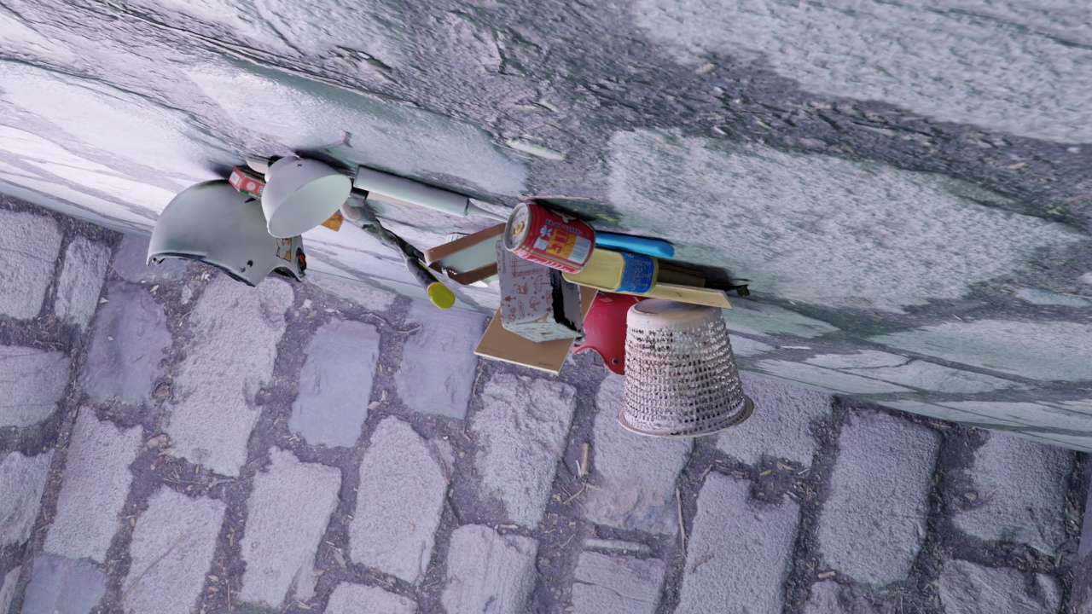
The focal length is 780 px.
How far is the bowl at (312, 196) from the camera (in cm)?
97.4
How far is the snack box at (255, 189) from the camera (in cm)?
116.0
